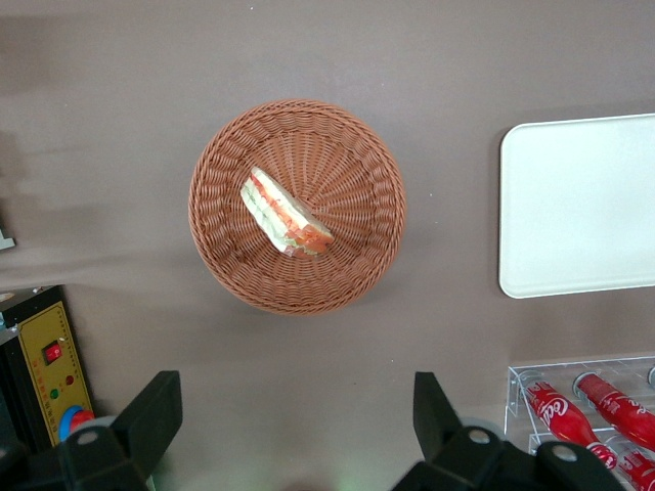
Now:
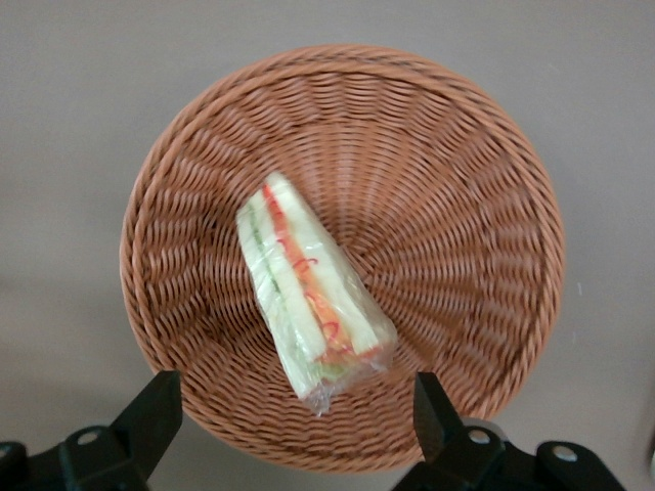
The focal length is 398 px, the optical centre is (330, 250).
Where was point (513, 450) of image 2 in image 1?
on the gripper
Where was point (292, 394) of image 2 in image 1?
[289, 284]
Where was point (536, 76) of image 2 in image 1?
[375, 90]
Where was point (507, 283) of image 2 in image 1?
[383, 198]
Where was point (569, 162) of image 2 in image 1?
[404, 129]
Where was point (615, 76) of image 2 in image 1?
[414, 82]
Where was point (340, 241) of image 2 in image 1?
[294, 194]
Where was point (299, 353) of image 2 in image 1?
[278, 235]
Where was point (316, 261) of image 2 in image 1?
[280, 200]
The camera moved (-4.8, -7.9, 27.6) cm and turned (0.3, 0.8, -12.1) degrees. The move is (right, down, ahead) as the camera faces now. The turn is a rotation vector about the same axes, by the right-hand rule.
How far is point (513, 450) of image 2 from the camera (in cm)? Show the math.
Same point in image 1: it moves with the camera, so can't triangulate
Estimated depth ≈ 10.6 cm
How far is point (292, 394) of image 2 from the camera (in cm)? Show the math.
Same point in image 1: (289, 284)
Lens distortion: small
Without the rotation = (289, 284) rotated by (-0.3, -0.8, 12.1) degrees = (277, 276)
Disparity in y = 276 - 394 = -118 px
Pixels from centre = 276 - 250 = 26 px
Depth = (focal length × move down - pixels from centre × move ahead) / disparity = (398 × (-7.9) - 26 × 27.6) / (-118) = (-3144.2 - 717.6) / (-118) = -3861.8 / (-118) = 32.7 cm
